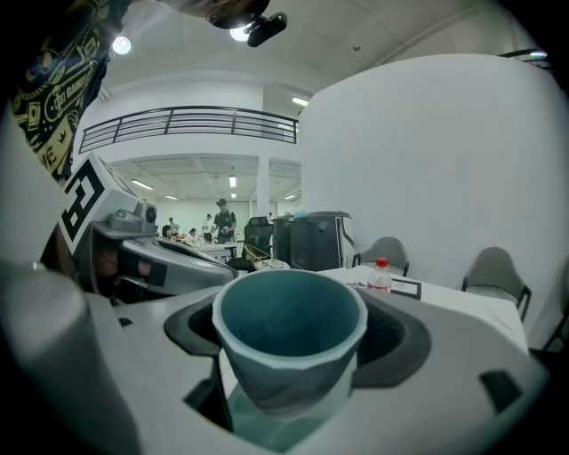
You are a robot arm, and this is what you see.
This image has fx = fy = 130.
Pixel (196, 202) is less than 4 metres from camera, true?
No
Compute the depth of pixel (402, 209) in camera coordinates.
Approx. 1.05 metres
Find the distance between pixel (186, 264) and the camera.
Approx. 0.09 metres
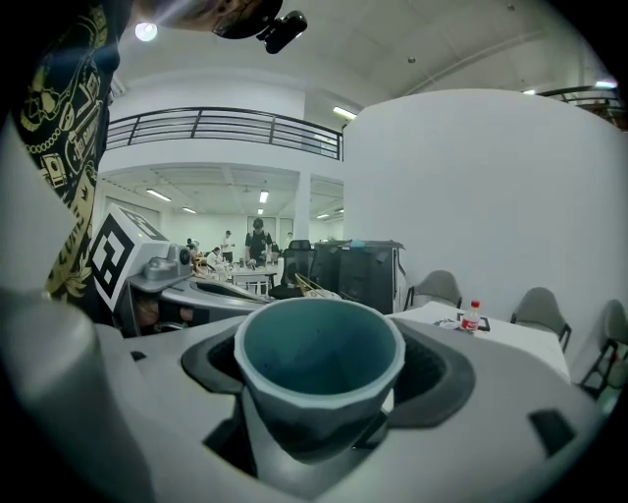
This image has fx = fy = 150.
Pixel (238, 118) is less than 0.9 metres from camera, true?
No
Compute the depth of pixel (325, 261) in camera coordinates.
Approx. 2.15 metres
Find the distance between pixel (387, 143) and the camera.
Approx. 1.85 metres
